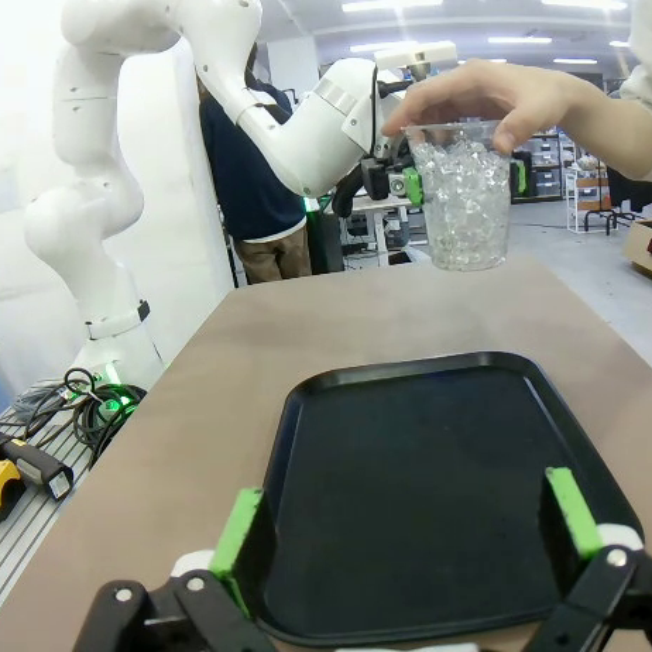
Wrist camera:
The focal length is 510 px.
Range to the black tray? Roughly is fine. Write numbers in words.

three hundred eighty-four millimetres

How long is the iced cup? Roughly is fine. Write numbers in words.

one hundred three millimetres

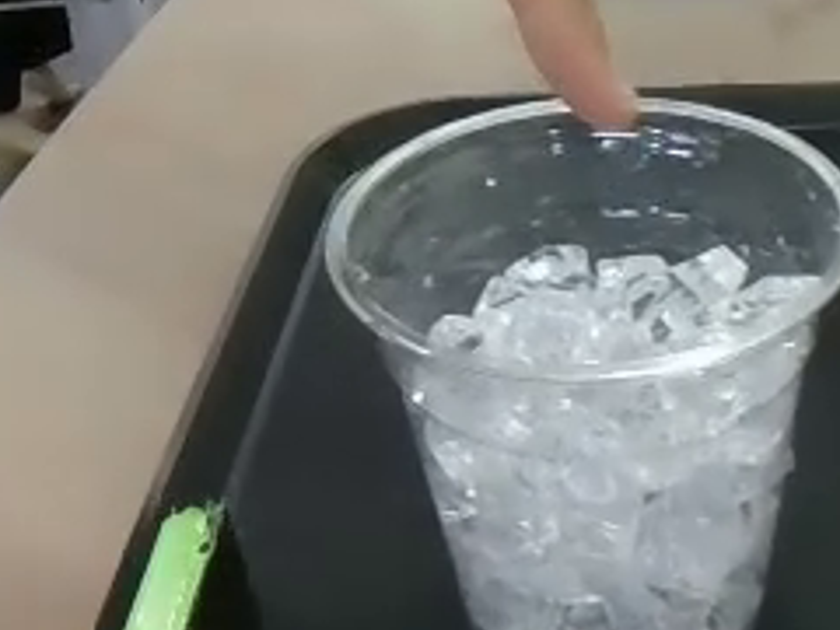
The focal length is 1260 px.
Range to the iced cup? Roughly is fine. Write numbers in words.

two hundred twenty-six millimetres

